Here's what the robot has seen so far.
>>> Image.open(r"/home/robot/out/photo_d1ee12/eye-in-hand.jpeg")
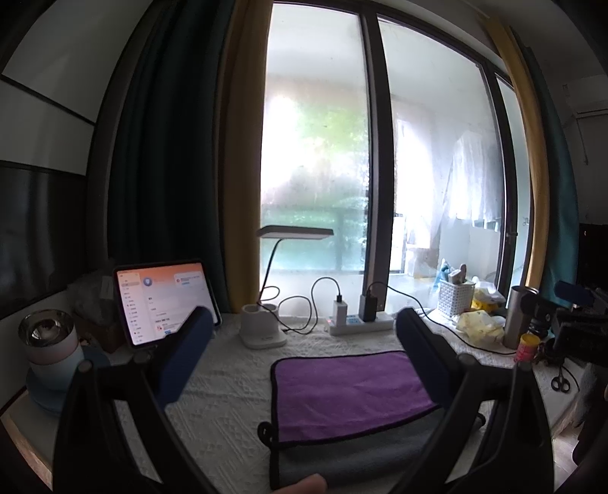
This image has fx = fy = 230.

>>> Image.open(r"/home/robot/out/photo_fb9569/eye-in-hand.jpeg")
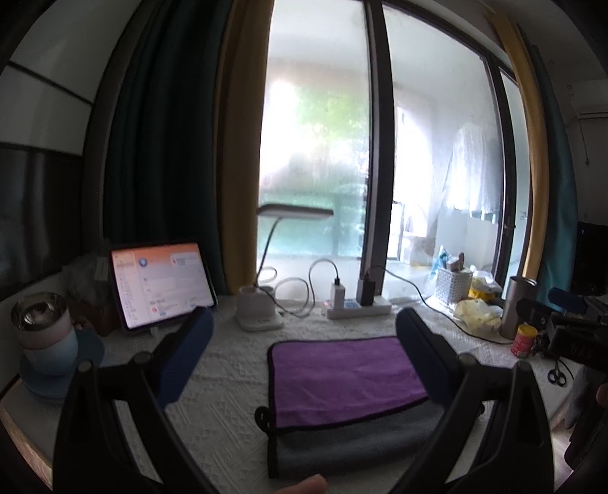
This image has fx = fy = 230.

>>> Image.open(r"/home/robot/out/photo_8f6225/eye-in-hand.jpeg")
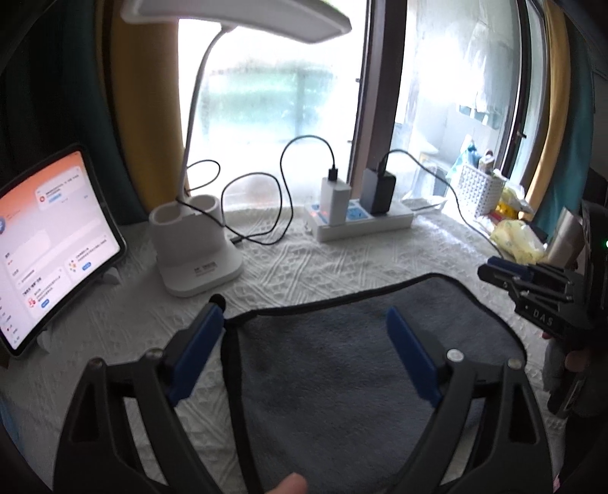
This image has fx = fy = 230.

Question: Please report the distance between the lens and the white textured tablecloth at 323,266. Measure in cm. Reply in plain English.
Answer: In this image, the depth of the white textured tablecloth at 323,266 is roughly 29.4 cm.

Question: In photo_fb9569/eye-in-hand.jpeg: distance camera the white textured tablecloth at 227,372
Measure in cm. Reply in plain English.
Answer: The white textured tablecloth at 227,372 appears at a camera distance of 33.1 cm.

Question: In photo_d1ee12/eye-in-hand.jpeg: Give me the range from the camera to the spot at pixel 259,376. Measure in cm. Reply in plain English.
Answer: The depth of the spot at pixel 259,376 is 37.4 cm.

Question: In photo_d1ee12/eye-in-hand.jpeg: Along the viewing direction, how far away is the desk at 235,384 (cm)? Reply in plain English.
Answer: The desk at 235,384 has a depth from the camera of 34.2 cm.

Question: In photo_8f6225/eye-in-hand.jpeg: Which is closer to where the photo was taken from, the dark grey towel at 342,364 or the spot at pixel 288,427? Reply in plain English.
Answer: Out of the dark grey towel at 342,364 and the spot at pixel 288,427, closest to the camera is the spot at pixel 288,427.

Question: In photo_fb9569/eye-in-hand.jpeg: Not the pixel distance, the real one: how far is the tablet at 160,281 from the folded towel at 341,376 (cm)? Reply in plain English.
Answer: Measured point to point, the tablet at 160,281 and the folded towel at 341,376 are 41.1 cm apart.

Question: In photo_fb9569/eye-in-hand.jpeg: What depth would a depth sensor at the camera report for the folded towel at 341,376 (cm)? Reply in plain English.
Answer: The camera's distance to the folded towel at 341,376 comes out to 34.0 cm.

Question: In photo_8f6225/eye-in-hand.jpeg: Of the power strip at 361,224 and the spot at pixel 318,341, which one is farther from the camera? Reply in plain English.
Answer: From the camera's viewpoint, the farther of the spot at pixel 318,341 and the power strip at 361,224 is the power strip at 361,224.

